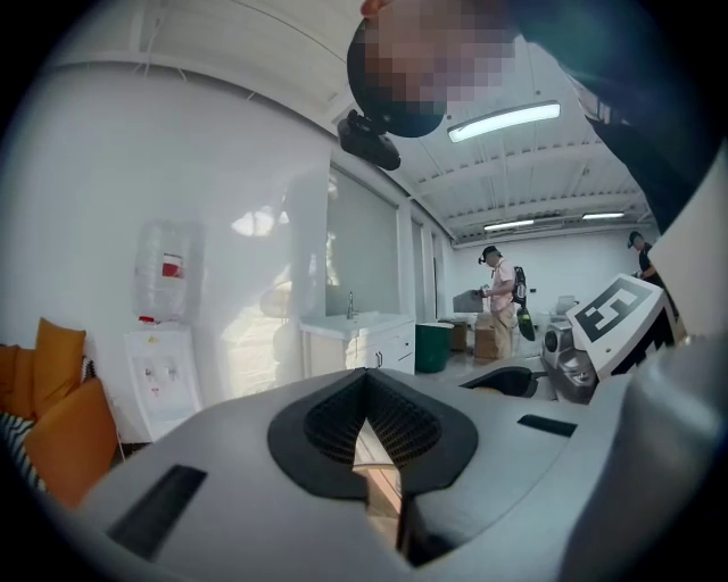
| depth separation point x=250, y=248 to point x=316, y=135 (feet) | 1.3 |
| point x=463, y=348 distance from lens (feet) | 8.9 |
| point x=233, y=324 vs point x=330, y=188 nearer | point x=233, y=324 |
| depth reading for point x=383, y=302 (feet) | 8.0 |
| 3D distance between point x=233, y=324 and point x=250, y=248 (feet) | 1.7 |
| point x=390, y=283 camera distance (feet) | 8.5 |
